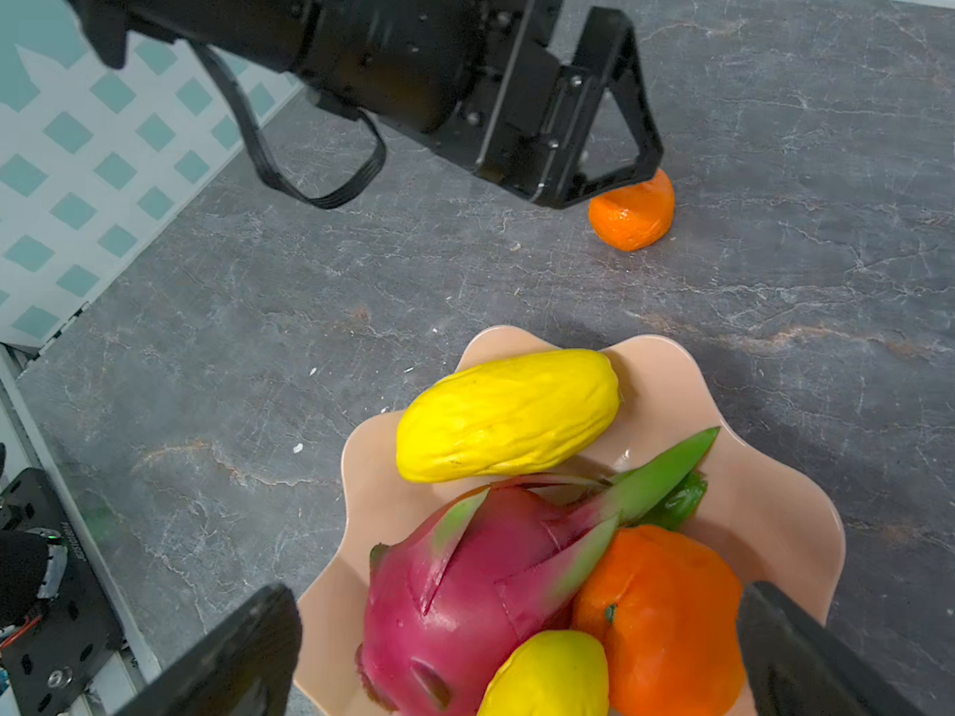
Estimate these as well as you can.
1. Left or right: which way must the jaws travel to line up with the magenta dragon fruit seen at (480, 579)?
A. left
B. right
A
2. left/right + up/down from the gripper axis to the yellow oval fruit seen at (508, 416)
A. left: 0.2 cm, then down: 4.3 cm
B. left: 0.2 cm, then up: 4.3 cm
A
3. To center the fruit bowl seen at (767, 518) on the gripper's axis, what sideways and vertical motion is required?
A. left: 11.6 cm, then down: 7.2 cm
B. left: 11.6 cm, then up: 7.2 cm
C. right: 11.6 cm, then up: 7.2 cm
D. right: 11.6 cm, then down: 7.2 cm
D
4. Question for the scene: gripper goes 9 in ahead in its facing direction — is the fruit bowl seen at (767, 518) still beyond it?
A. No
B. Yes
A
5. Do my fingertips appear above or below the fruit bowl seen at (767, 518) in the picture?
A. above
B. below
B
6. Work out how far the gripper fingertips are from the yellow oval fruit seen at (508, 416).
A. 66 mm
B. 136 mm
B
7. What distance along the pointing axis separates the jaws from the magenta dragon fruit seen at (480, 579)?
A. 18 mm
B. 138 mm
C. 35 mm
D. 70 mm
D
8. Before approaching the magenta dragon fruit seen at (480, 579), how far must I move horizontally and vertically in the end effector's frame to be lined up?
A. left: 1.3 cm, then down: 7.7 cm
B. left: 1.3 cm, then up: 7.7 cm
A
